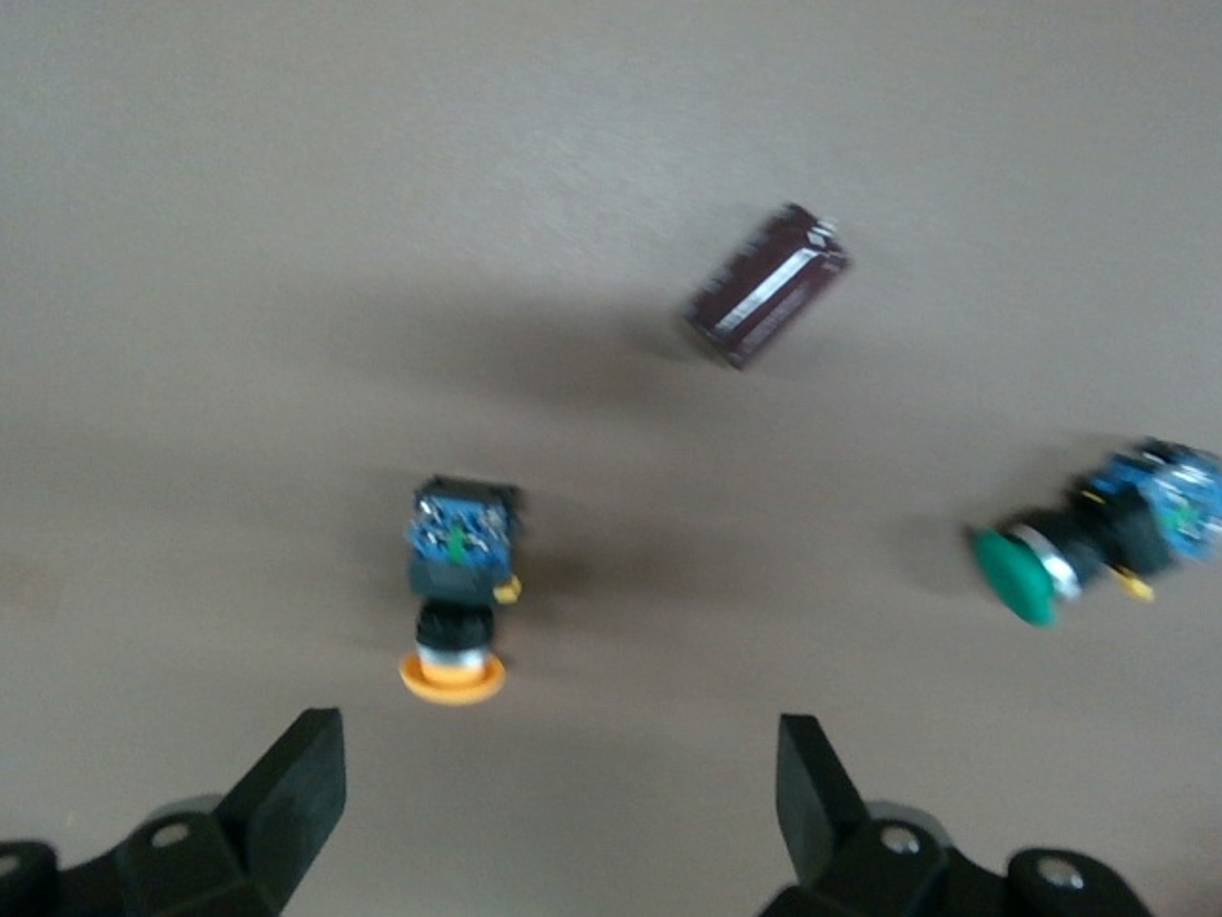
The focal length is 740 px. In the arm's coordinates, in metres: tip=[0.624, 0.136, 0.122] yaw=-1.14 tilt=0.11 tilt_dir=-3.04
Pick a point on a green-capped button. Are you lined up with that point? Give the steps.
Green-capped button: at (1079, 545)
Going straight down, the gripper lands at: (597, 540)
Offset right in the image ≈ 0.172 m
Offset up in the image ≈ 0.007 m
Image right, in the arm's axes = (cos(yaw), sin(yaw)) = (cos(-1.14), sin(-1.14)) = (0.418, -0.909)
Image up, in the arm's axes = (-sin(yaw), cos(yaw)) = (0.909, 0.418)
Move = offset right * image right + offset up * image up = 0.172 * (0.418, -0.909) + 0.007 * (0.909, 0.418) = (0.078, -0.153) m
Goal = tip + move = (0.624, 0.136) + (0.078, -0.153) = (0.702, -0.017) m
Distance to move = sqrt(0.078^2 + (-0.153)^2) = 0.172 m
Lined up (within 0.02 m)? 0.172 >= 0.02, so no
